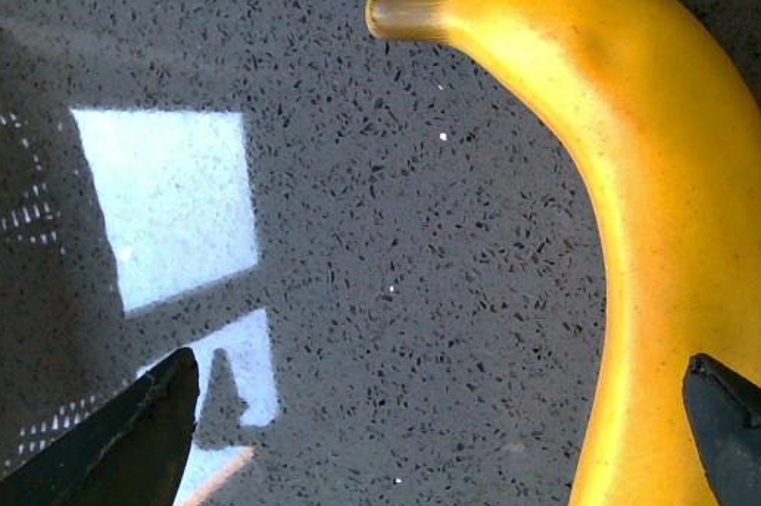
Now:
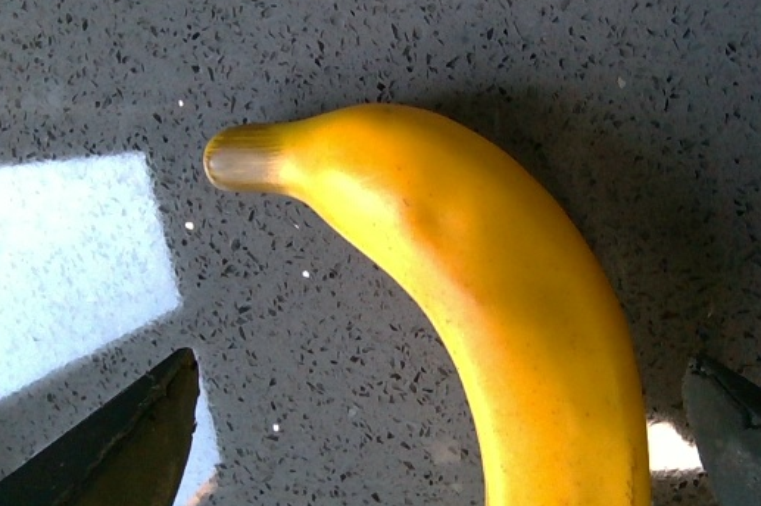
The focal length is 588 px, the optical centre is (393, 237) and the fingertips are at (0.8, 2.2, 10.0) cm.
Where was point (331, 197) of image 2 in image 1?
[494, 35]
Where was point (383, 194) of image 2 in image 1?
[552, 22]
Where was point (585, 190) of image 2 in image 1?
[746, 63]
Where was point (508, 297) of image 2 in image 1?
[670, 126]
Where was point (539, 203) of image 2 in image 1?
[711, 42]
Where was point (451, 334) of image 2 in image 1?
[600, 169]
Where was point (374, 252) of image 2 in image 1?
[531, 88]
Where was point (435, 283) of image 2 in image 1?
[593, 112]
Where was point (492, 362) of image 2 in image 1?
[642, 196]
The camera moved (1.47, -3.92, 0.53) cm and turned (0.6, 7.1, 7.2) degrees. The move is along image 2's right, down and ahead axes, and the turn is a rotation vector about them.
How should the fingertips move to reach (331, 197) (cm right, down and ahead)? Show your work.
Match in image 1: (494, 35)
Lens distortion: small
Without the rotation = (494, 35) rotated by (-0.6, -7.1, -7.2) degrees = (395, 38)
Shift in y = 38 − 197 = -159 px
Pixels from centre = 38 − 237 = -199 px
Depth = (focal length × move down − pixels from centre × move ahead) / shift = (588 × (-3.92) − (-199) × 0.53) / (-159) = (-2304.96 − (-105.47)) / (-159) = -2199.49 / (-159) = 13.8 cm
Right of the camera = (x − centre x) × depth / focal length = (331 − 393) × 13.8 / 588 = -1.5 cm
Down from the camera = (y − centre y) × depth / focal length = (197 − 237) × 13.8 / 588 = -0.9 cm
From the fingertips = (right, down, depth) − fingertips = (-1.5, -0.9, 13.8) − (0.8, 2.2, 10.0) = (-2.3, -3.1, 3.8) cm
Between the fingers? no
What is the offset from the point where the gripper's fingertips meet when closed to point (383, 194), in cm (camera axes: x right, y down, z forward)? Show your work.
Match in image 1: (552, 22)
Lens distortion: small
Without the rotation = (552, 22) rotated by (-0.6, -7.1, -7.2) degrees = (449, 20)
Shift in y = 20 − 194 = -174 px
Pixels from centre = 20 − 237 = -217 px
Depth = (focal length × move down − pixels from centre × move ahead) / shift = (588 × (-3.92) − (-217) × 0.53) / (-174) = (-2304.96 − (-115.01)) / (-174) = -2189.95 / (-174) = 12.6 cm
Right of the camera = (x − centre x) × depth / focal length = (383 − 393) × 12.6 / 588 = -0.2 cm
Down from the camera = (y − centre y) × depth / focal length = (194 − 237) × 12.6 / 588 = -0.9 cm
From the fingertips = (right, down, depth) − fingertips = (-0.2, -0.9, 12.6) − (0.8, 2.2, 10.0) = (-1.0, -3.1, 2.6) cm
Between the fingers? no
